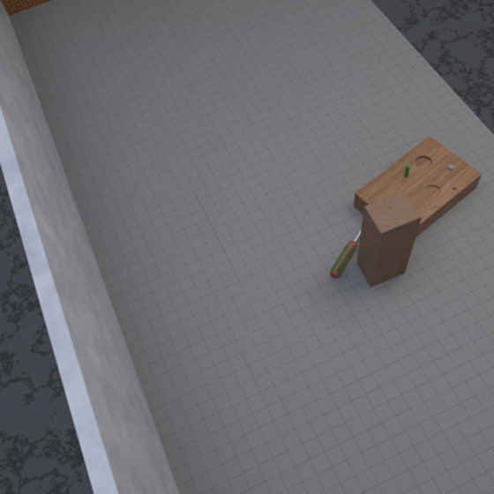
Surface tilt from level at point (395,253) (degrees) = 90°
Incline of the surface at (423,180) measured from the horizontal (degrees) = 0°
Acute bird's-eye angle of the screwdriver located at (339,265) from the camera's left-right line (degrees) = 58°
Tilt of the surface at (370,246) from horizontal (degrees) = 90°
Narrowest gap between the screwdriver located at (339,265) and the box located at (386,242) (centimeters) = 1 cm
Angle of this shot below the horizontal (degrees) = 60°
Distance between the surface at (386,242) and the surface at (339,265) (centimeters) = 14 cm
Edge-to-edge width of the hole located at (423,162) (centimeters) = 3 cm
